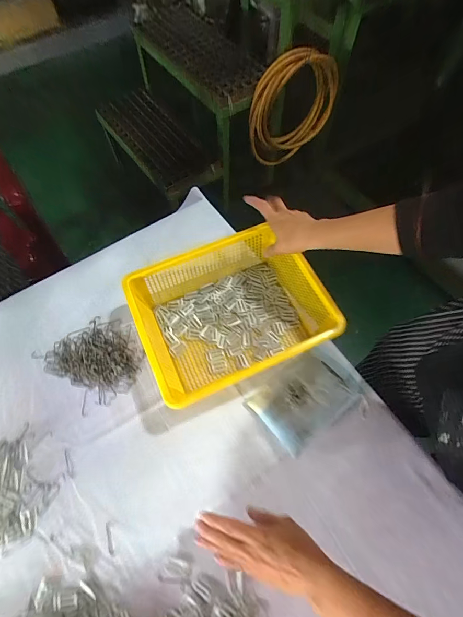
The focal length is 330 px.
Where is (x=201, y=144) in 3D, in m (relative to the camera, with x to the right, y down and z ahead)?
(-0.128, -0.699, 1.399)

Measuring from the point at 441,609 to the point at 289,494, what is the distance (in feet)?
0.765

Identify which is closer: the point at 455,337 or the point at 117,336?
the point at 455,337

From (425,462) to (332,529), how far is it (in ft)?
0.615

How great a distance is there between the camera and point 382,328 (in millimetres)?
1297

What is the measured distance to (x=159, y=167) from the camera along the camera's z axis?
1334mm

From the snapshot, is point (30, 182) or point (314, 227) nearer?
point (314, 227)

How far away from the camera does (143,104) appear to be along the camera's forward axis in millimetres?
1466

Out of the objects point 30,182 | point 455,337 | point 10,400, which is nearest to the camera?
point 455,337

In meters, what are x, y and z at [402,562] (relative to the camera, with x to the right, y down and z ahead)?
(0.242, 0.360, 0.464)

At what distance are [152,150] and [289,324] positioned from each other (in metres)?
1.079

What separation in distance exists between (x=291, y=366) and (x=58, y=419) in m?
0.403

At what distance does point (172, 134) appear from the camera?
55.28 inches

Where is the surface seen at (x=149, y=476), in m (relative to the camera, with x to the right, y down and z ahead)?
(-0.127, 0.262, 0.511)

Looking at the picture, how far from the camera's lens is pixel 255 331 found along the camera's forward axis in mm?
613

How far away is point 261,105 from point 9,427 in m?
1.219

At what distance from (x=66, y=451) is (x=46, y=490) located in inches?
2.30

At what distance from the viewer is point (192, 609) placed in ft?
1.438

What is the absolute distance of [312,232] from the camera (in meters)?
0.493

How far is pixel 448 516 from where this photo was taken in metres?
0.501

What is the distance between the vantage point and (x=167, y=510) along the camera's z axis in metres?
0.490

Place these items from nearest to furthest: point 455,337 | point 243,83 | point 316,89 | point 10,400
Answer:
point 455,337 < point 10,400 < point 243,83 < point 316,89

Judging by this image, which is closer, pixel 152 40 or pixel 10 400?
pixel 10 400
